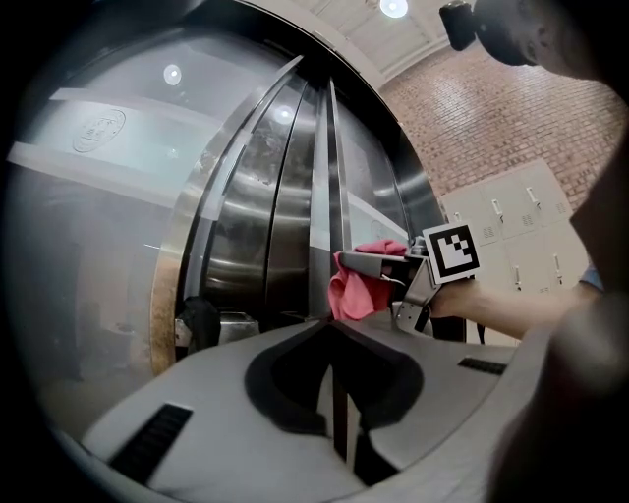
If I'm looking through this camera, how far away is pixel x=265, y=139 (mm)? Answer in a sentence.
The distance between the lens and pixel x=265, y=139 is 291 millimetres.
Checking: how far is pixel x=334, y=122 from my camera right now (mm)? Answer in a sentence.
Pixel x=334, y=122 has a depth from the camera of 390 millimetres.
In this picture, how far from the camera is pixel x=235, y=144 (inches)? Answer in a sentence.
Relative to the camera, pixel x=235, y=144 sits at a depth of 9.5 inches.
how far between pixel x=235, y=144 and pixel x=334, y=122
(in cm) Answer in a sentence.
Going straight from pixel x=235, y=144 to pixel x=334, y=122 covers 33.1 centimetres.
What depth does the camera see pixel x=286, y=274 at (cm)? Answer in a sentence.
In this image, the depth of pixel x=286, y=274 is roughly 25.5 centimetres.
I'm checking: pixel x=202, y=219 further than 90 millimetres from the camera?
yes
